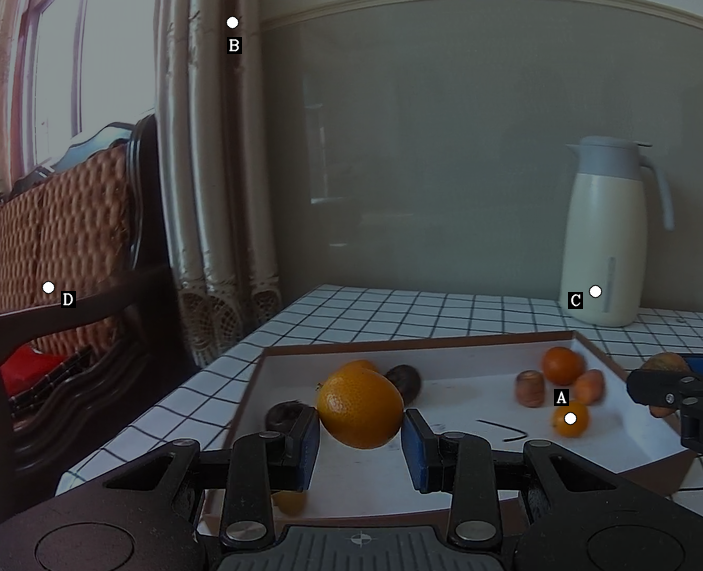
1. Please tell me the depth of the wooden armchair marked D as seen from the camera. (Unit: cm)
approx. 84.7 cm
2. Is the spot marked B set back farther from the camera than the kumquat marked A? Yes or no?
yes
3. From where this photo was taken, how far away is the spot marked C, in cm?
approx. 48.4 cm
